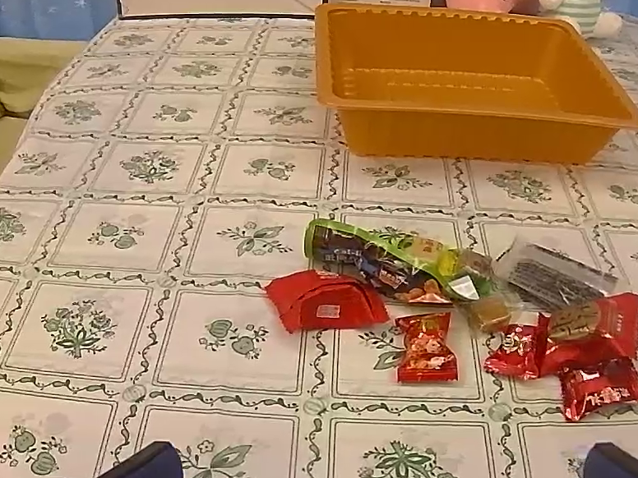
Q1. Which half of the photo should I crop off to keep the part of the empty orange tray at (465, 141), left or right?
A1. left

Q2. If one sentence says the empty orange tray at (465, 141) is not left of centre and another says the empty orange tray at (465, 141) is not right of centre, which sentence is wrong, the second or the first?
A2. the second

